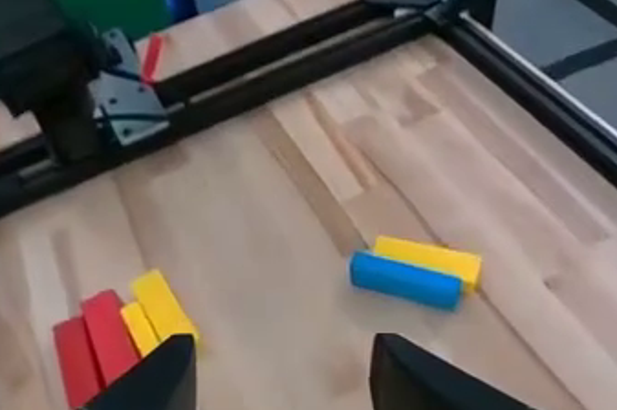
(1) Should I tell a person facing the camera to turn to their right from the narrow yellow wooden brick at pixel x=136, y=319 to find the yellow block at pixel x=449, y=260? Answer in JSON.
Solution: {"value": "no"}
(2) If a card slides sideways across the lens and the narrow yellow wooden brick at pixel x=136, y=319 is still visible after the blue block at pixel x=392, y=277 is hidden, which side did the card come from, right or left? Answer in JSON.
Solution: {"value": "right"}
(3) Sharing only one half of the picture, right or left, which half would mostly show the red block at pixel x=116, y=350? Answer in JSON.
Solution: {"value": "left"}
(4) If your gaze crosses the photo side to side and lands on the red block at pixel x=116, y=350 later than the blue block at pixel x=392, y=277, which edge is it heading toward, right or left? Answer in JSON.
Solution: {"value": "left"}
